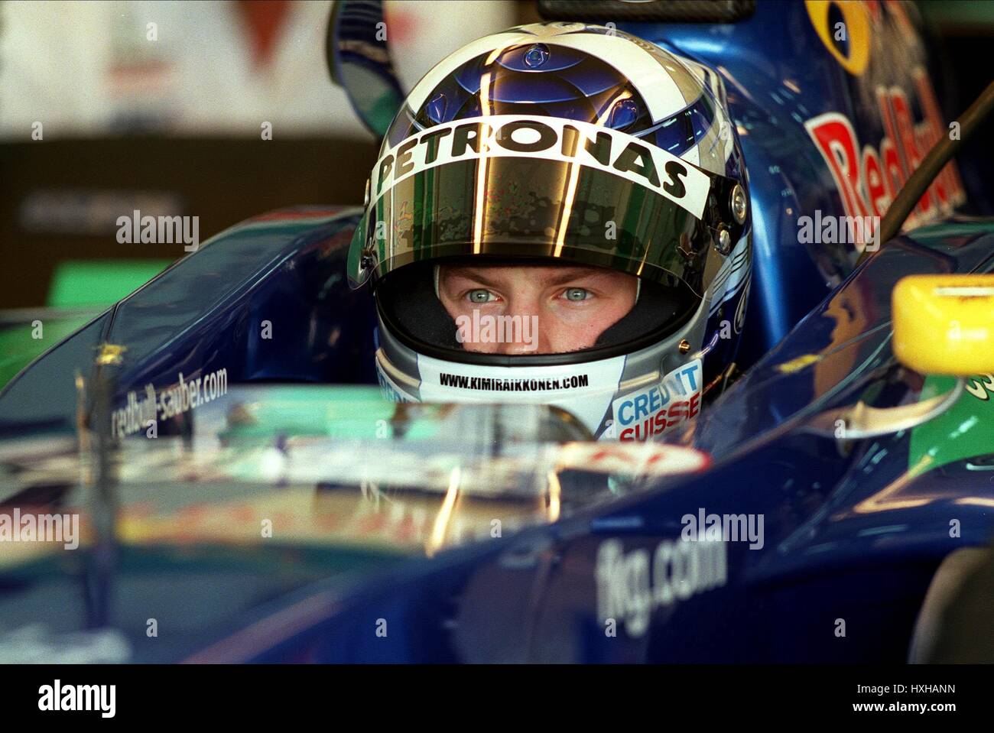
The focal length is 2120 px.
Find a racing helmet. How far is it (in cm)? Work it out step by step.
Location: (572, 205)
Endpoints: (434, 68), (709, 392)
Size in the image = sqrt((709 - 434)^2 + (392 - 68)^2) = 425 px
True size: about 27.5 cm
Depth = focal length * true size / size in the image = 2120 * 27.5 / 425 = 137.2 cm
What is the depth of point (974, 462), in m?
1.17
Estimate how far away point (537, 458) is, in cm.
107.6
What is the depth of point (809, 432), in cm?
113.1
